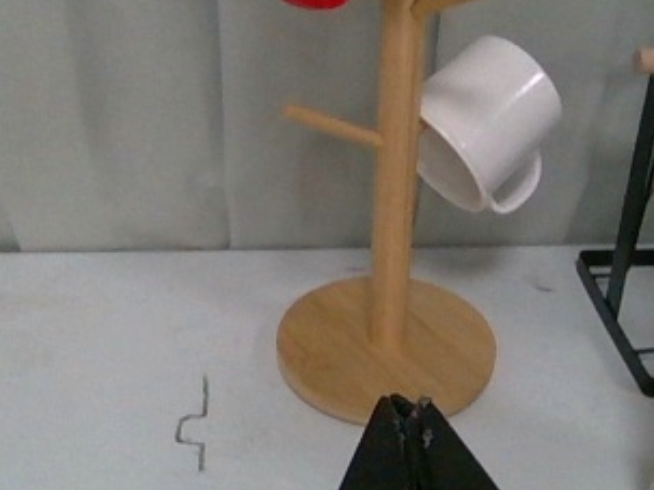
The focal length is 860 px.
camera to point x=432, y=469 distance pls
84 mm.

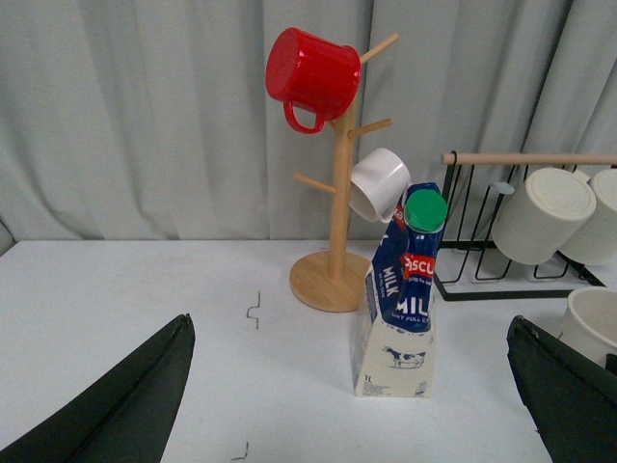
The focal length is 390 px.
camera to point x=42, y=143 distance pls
504 mm.

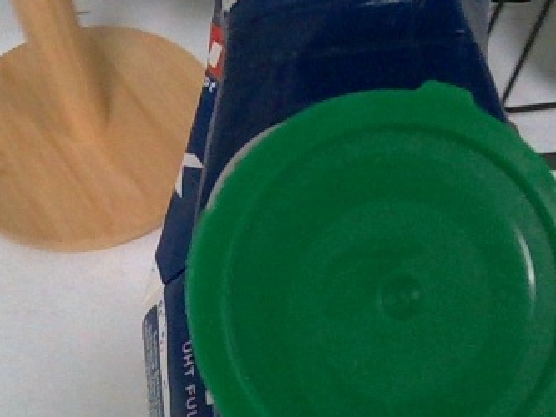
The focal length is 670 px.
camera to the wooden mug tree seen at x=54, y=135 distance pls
295 mm.

